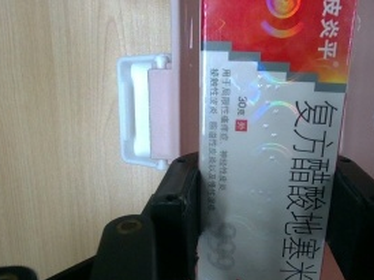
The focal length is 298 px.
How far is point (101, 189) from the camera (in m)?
0.25
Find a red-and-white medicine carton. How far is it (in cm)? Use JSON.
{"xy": [269, 137], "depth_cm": 7.4}
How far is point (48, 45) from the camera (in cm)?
22.5
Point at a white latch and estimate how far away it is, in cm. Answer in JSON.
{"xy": [141, 112], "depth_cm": 12.5}
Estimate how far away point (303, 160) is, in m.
0.07
